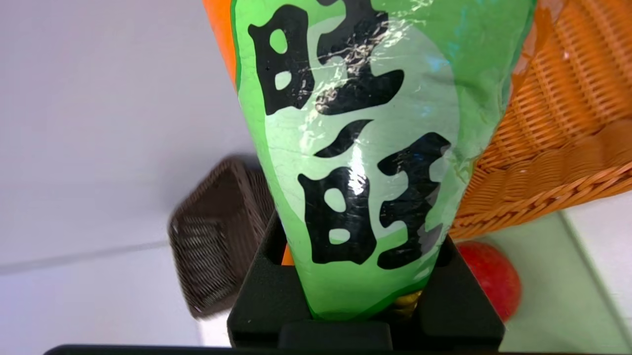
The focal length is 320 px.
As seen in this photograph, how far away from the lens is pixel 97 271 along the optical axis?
2.067ft

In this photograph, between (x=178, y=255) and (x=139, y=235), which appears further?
(x=139, y=235)

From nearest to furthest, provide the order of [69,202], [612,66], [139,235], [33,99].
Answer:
1. [612,66]
2. [33,99]
3. [69,202]
4. [139,235]

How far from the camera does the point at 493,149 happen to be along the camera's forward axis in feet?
0.931

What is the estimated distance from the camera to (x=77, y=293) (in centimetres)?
59.8

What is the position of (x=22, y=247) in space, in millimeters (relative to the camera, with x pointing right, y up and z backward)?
(-489, -113, -525)

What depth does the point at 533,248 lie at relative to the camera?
0.276 m

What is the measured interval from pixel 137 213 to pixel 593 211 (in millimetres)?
615

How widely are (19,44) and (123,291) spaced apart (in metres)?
0.588

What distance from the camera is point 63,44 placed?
223 mm

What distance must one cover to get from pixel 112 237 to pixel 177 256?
0.464ft

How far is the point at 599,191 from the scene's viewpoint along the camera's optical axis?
0.590 ft

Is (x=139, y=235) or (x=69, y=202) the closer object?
(x=69, y=202)

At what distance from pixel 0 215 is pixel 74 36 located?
36.1 centimetres

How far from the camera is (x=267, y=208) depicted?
0.440 metres

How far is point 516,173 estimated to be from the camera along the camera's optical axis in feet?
0.838

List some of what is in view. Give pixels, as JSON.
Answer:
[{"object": "bag", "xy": [365, 147]}]

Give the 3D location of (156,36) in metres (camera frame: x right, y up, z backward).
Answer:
(-0.121, 0.107, -0.237)
